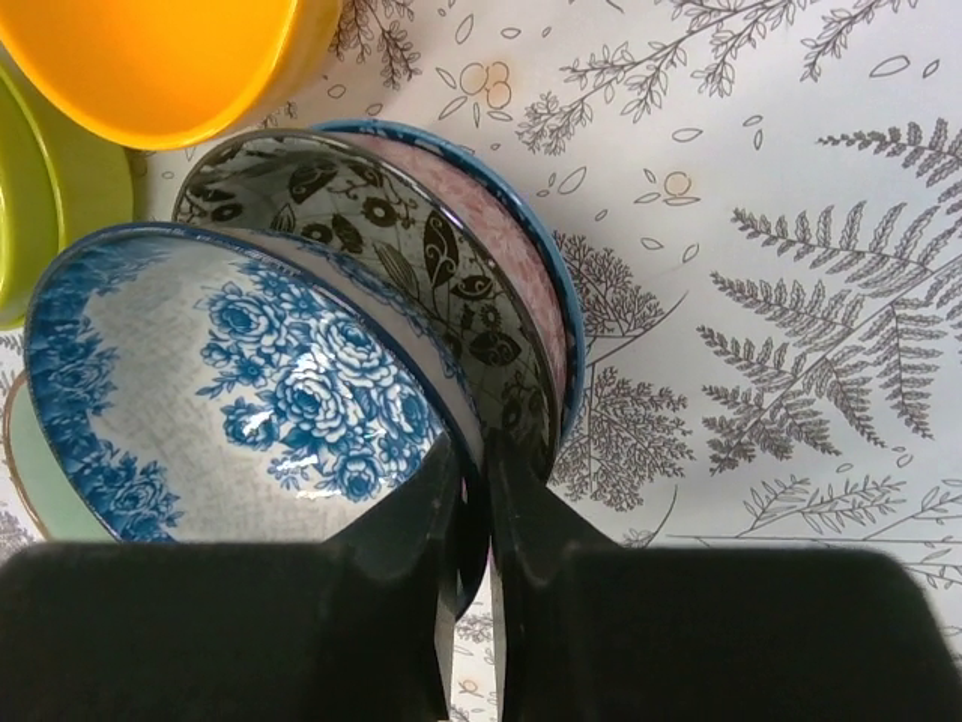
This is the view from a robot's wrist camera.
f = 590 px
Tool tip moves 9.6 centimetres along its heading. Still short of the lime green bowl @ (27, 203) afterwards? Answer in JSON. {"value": false}
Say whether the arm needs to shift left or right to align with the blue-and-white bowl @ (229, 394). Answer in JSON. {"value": "left"}
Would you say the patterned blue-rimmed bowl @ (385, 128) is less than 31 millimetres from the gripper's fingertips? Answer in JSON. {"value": false}
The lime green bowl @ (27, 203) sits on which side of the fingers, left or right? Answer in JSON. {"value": "left"}
